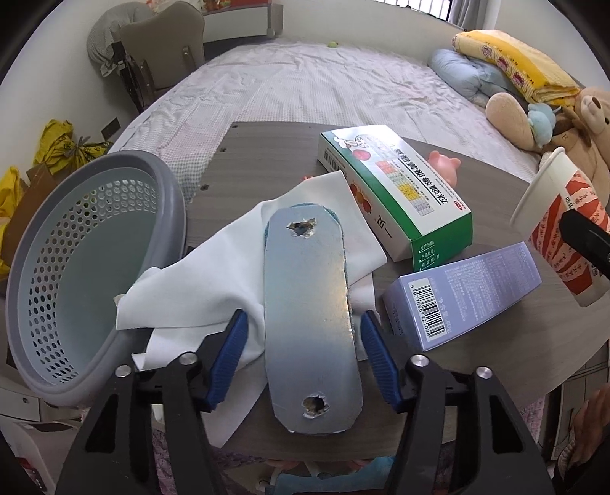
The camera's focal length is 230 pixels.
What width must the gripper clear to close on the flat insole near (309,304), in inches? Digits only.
1.7
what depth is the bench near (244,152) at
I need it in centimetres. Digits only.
21.4
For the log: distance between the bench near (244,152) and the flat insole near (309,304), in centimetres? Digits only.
17.2
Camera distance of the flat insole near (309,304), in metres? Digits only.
0.118
